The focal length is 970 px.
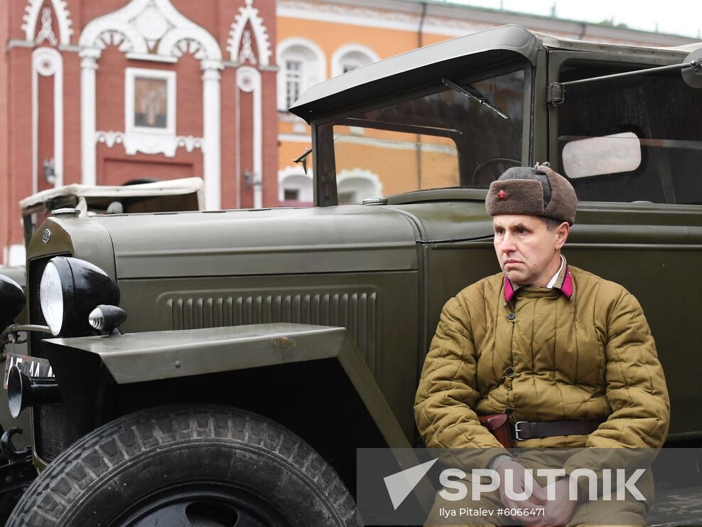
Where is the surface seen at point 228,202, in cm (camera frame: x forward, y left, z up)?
(2316, 295, 147)

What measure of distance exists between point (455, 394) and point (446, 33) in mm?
28560

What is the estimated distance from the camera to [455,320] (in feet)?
9.57

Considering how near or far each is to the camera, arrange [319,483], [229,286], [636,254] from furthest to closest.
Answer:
[636,254] > [229,286] > [319,483]

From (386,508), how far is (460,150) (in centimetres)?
136

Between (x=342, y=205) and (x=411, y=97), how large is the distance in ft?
1.62

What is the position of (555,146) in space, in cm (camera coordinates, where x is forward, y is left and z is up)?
(333, -70, 40)

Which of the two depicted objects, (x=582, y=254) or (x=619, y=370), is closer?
(x=619, y=370)

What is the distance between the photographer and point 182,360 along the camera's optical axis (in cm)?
236

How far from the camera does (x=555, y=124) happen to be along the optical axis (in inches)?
130

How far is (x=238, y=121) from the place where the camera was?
23.6 m

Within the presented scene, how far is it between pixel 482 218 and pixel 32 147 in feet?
65.3

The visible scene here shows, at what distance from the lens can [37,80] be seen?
70.9 feet

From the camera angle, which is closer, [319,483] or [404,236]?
[319,483]

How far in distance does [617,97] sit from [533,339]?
3.82ft

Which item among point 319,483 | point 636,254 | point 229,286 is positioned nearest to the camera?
point 319,483

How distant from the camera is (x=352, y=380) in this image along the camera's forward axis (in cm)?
264

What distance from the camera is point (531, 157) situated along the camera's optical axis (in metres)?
3.26

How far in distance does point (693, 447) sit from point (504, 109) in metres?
1.53

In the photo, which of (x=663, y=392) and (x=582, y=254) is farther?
(x=582, y=254)

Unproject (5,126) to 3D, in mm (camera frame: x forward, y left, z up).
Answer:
(21860, 7894, 3133)

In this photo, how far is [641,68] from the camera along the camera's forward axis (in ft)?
11.6

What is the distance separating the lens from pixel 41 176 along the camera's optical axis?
848 inches
